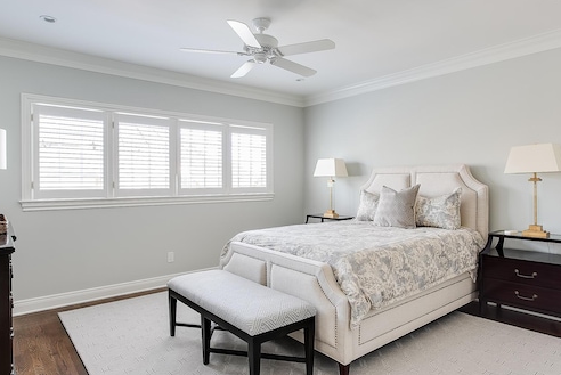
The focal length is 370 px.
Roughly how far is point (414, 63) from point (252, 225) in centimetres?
303

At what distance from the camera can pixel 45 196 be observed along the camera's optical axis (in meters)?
3.72

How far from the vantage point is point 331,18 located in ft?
9.81

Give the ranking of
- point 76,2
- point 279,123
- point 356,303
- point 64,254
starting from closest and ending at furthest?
1. point 356,303
2. point 76,2
3. point 64,254
4. point 279,123

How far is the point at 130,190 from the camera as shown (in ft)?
14.0

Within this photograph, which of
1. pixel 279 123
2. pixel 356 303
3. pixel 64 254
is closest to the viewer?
pixel 356 303

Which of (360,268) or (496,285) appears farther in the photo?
(496,285)

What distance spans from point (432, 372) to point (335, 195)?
129 inches

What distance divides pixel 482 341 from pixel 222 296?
2.10m

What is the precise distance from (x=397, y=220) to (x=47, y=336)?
3353mm

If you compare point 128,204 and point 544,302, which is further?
point 128,204

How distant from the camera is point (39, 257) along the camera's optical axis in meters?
3.69

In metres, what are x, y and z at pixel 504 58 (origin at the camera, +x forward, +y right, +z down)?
(3.68, 2.28, -1.31)

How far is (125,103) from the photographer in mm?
4206

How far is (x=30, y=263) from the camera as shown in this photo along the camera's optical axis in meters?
3.63

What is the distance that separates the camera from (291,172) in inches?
231

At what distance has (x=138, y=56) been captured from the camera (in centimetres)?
392

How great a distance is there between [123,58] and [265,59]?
1969 mm

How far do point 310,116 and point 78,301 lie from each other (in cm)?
406

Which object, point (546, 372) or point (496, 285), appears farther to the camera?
point (496, 285)

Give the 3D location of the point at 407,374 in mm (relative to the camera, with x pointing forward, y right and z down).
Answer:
(2418, 844, 1239)

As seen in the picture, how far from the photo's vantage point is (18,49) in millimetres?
3528

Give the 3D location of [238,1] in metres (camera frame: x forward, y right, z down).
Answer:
(2.70, -0.31, -1.38)
